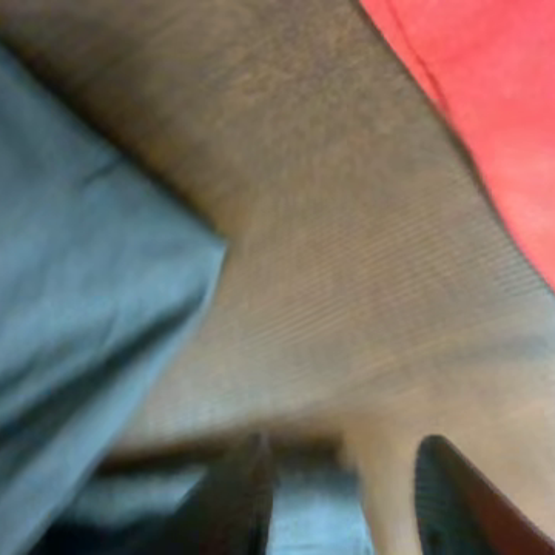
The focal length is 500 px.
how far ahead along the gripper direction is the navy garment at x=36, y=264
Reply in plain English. 4.7 inches forward.
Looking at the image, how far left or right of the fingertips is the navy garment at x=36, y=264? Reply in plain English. It's 5.1 inches left.
